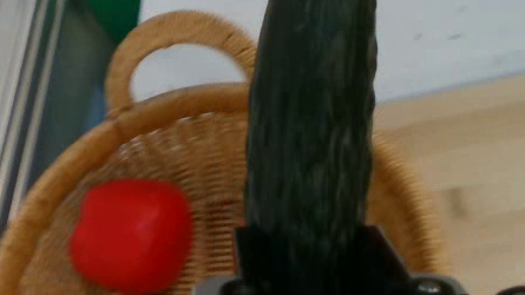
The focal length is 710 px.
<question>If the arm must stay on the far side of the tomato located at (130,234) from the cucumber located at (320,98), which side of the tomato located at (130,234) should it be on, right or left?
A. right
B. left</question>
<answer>B</answer>
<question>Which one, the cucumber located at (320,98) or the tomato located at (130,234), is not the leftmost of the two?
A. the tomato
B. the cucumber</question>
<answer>B</answer>
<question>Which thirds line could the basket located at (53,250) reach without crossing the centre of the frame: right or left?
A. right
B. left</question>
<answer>B</answer>
